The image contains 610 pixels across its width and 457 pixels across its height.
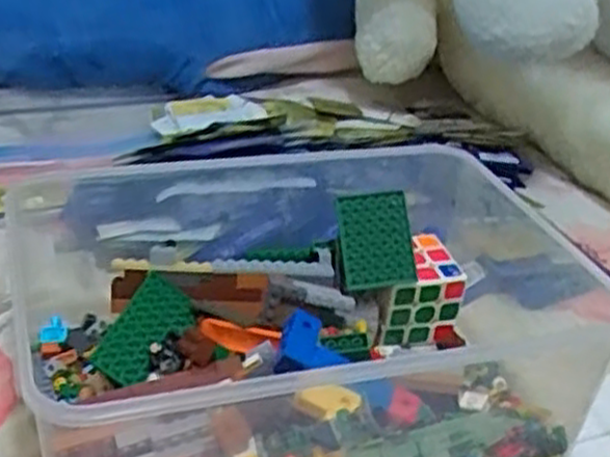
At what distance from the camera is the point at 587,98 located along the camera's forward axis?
777mm

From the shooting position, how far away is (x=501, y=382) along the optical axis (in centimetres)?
53.6

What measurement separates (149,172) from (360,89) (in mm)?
413

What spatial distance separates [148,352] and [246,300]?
8.0cm

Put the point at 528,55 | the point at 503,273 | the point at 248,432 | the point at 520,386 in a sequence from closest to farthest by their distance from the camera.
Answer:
1. the point at 248,432
2. the point at 520,386
3. the point at 503,273
4. the point at 528,55

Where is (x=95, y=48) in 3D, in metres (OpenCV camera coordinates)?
(-0.227, -0.195, 0.891)

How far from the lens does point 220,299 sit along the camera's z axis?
541 millimetres

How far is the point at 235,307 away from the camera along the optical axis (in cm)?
54.3

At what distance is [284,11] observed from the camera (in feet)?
3.32

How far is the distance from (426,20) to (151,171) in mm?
379

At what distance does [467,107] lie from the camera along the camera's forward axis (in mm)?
940

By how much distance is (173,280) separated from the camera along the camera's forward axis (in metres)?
0.53

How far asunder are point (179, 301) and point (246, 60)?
0.47 metres

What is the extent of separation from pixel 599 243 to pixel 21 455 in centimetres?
49.7

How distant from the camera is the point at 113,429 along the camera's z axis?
0.43 meters

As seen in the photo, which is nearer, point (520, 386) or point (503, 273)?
point (520, 386)

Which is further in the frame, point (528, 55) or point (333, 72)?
point (333, 72)

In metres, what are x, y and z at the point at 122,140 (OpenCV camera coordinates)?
(-0.185, -0.089, 0.832)

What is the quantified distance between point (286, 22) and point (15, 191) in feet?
1.47

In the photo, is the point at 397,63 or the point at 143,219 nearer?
the point at 143,219

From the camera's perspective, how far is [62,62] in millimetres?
931

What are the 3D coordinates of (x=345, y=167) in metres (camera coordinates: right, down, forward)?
(0.030, -0.044, 0.598)

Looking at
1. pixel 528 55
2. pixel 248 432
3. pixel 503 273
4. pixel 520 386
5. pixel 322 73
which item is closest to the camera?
pixel 248 432
